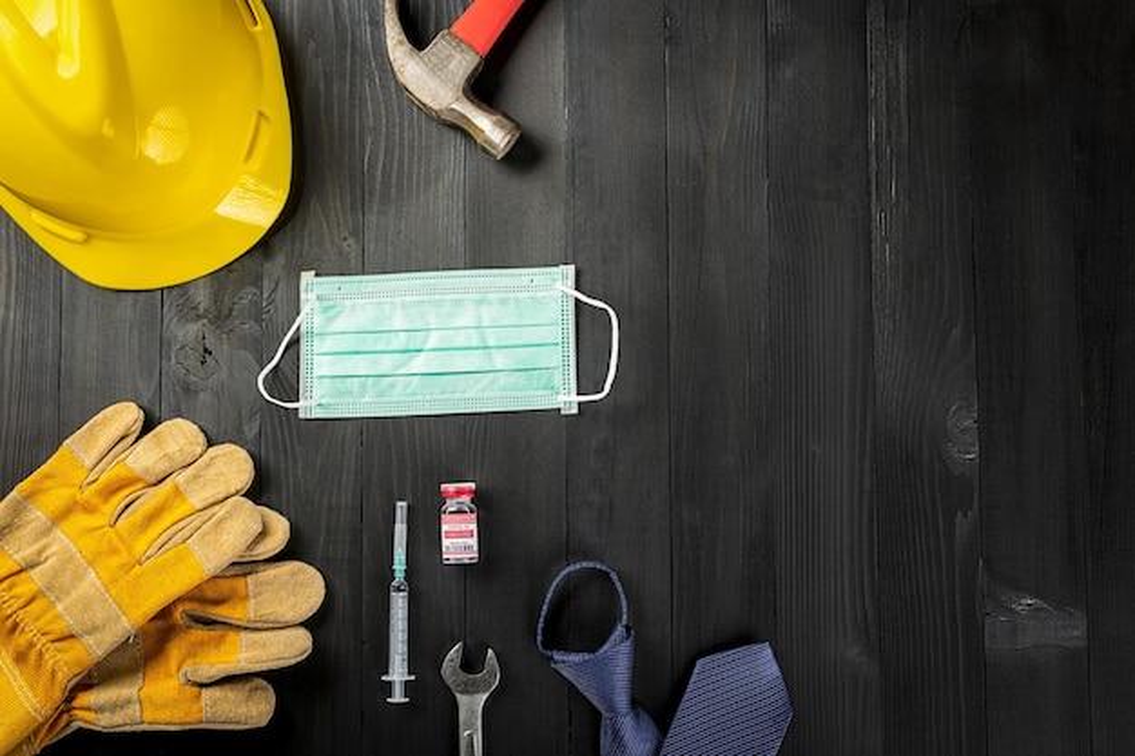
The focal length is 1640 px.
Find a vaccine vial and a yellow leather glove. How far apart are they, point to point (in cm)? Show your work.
Vaccine vial: at (459, 524), depth ≈ 103.2 cm
Yellow leather glove: at (198, 657), depth ≈ 102.5 cm
Gap in the image plane ≈ 18.2 cm
Depth gap = 103.2 - 102.5 = 0.7 cm
Straight-line distance = √(gap in the image plane² + depth gap²) = √(18.2² + 0.7²) = 18.2 cm
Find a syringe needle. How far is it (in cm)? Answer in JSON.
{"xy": [399, 613], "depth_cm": 104.2}
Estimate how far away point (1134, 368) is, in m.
1.053
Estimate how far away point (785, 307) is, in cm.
105.4
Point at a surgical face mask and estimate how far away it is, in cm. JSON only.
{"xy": [439, 341], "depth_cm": 105.9}
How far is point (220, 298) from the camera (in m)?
1.068
